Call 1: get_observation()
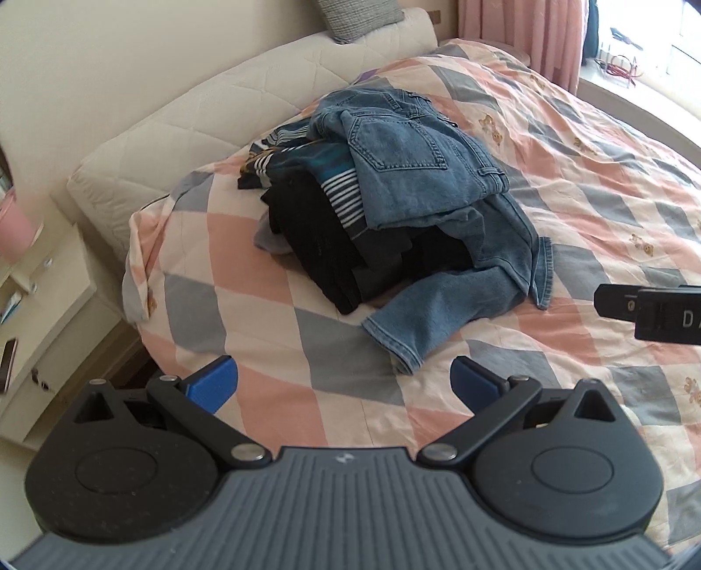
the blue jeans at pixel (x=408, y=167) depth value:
415 mm
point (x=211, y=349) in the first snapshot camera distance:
490 mm
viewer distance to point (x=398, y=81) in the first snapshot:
675 mm
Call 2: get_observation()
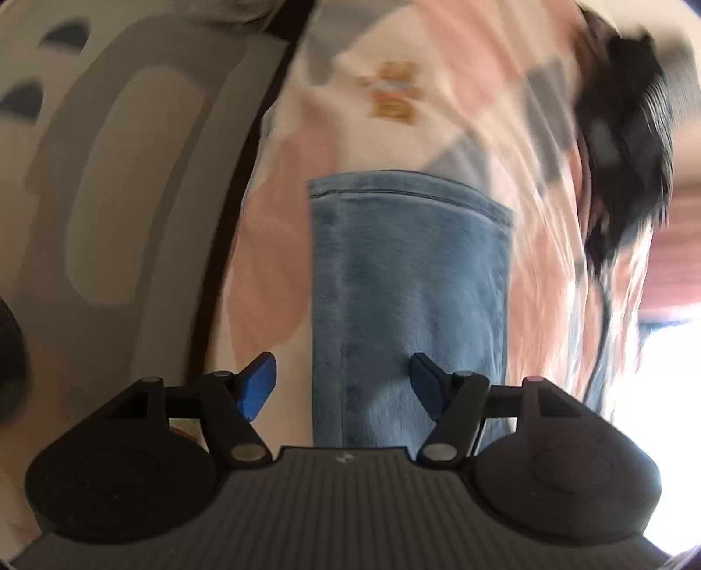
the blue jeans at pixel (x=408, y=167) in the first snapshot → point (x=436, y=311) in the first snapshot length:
200 mm
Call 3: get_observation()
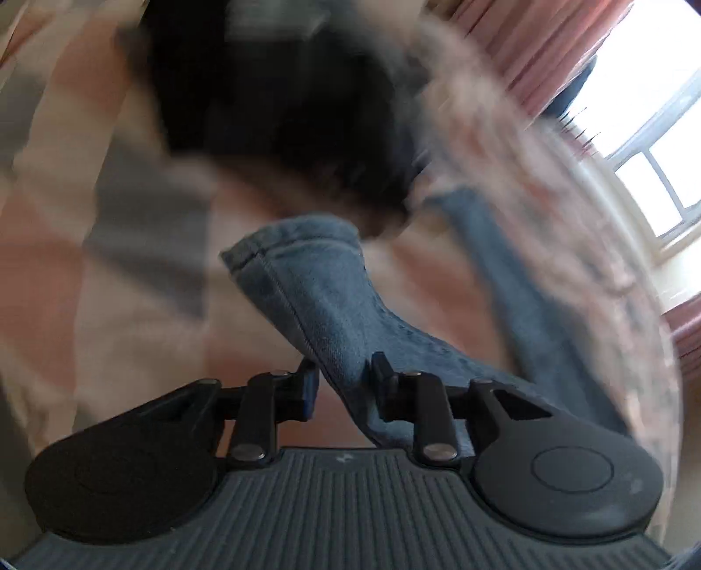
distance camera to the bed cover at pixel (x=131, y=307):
248 mm
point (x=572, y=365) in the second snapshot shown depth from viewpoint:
372 mm
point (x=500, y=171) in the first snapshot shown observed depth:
442 mm
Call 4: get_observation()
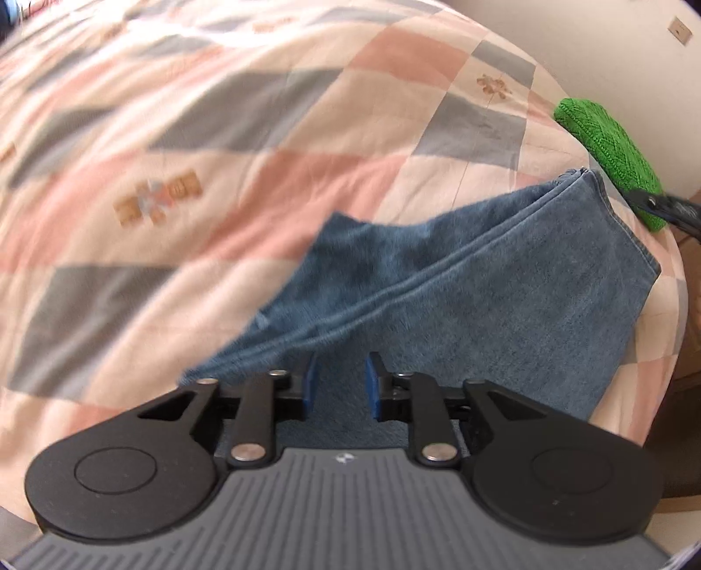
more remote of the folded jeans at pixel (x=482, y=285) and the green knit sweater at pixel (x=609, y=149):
The green knit sweater
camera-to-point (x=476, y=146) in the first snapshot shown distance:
469 mm
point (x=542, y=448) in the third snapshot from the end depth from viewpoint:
58 mm
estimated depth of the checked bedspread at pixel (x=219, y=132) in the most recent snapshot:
284 mm
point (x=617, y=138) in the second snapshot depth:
313 mm
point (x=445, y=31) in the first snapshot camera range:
1310 mm
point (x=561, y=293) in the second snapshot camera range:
313 mm
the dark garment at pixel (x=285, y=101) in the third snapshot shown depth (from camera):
290 mm
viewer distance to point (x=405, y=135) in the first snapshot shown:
434 mm
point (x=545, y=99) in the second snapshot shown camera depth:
295 mm
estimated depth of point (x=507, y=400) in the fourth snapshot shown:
83 mm
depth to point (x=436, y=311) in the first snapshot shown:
450 mm
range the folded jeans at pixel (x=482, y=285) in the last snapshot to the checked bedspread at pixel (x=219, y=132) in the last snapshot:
279 mm
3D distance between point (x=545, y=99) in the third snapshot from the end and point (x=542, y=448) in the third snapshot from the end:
397 mm
